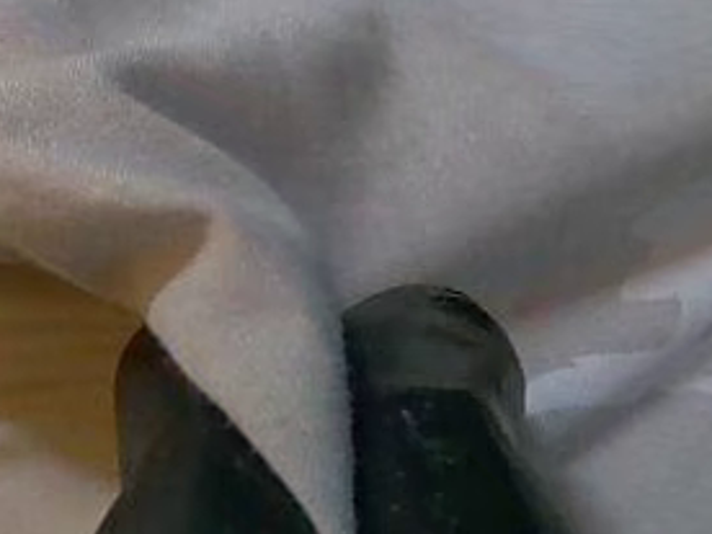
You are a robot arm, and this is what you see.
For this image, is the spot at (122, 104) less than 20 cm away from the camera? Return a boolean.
True

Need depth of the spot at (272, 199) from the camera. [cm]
Approximately 8.3 cm.

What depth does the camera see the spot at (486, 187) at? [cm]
Approximately 10.9 cm.

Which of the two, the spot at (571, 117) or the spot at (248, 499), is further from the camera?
The spot at (571, 117).

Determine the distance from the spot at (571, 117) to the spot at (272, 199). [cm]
Approximately 5.0 cm.

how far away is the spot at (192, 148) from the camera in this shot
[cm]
Approximately 8.3 cm.

